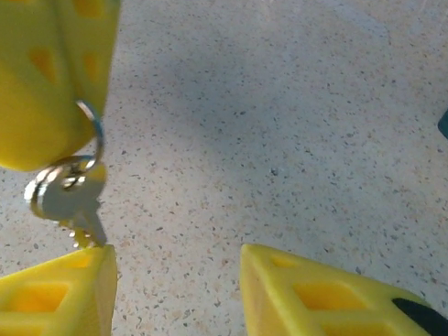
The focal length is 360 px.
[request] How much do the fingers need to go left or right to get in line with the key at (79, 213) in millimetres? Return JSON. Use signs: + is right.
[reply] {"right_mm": -19}
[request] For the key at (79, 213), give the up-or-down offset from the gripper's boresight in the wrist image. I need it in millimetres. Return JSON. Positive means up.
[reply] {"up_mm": 27}
